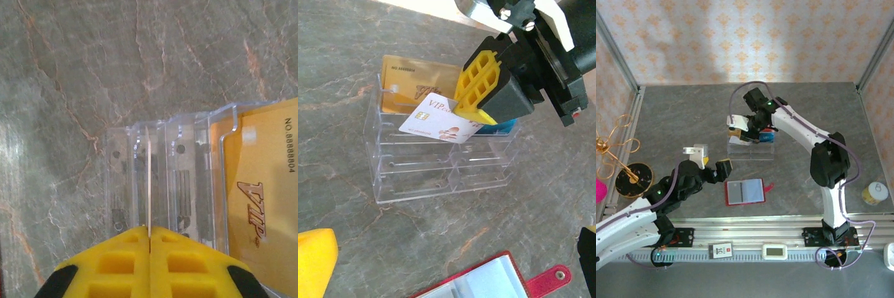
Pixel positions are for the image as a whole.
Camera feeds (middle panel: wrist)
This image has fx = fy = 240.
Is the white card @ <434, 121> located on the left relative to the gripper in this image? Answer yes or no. Yes.
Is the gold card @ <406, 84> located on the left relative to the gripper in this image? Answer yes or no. Yes.
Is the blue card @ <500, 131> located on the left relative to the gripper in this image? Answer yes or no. No.
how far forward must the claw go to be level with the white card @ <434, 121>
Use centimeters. Approximately 15.6cm.
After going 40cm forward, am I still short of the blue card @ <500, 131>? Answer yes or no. No.
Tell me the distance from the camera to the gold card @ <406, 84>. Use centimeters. Approximately 26.0cm.
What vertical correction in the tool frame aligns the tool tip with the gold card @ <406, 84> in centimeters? Up by 2.2cm.
